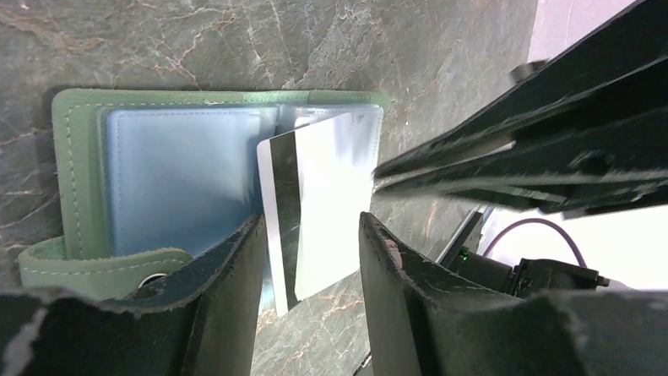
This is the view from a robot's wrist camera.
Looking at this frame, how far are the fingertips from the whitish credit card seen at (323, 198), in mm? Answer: 25 mm
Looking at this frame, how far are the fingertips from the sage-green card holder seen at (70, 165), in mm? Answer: 85 mm
